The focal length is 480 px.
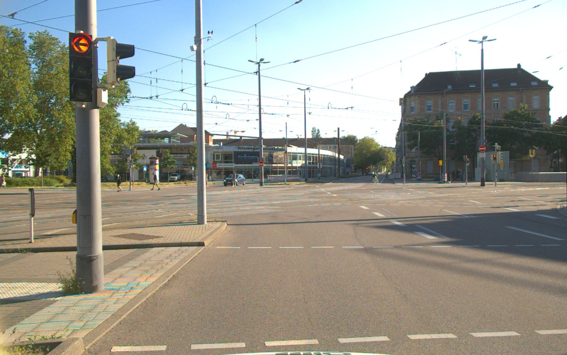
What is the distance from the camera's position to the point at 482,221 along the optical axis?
16.6 metres

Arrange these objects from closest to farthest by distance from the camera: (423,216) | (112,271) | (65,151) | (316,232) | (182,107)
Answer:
(112,271)
(316,232)
(423,216)
(182,107)
(65,151)

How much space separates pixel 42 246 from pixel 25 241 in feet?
3.16

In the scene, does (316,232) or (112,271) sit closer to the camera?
(112,271)

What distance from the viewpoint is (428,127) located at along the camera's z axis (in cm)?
7913

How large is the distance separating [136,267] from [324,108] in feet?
76.7

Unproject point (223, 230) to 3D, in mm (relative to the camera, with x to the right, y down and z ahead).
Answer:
(-1729, 1418, 12809)

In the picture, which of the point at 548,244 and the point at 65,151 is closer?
the point at 548,244

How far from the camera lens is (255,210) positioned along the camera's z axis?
19.8 metres

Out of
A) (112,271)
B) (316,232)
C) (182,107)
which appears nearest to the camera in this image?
(112,271)

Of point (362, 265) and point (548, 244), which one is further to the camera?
point (548, 244)

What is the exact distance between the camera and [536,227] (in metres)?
14.8

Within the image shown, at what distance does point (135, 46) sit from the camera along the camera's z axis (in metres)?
6.22

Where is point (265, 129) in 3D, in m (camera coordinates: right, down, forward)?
(-2.38, -4.58, 50.84)

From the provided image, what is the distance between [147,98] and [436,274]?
20964 mm

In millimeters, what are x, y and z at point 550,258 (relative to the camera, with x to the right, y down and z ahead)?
(5075, 1545, 9228)

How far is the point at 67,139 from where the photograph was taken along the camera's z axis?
62307mm

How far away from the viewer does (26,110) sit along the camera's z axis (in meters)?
56.6

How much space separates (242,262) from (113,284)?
2.43m

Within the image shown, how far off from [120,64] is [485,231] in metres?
11.1

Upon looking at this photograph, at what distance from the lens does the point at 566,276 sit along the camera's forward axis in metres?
7.55

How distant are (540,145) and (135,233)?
3167 inches

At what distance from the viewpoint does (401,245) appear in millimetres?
10904
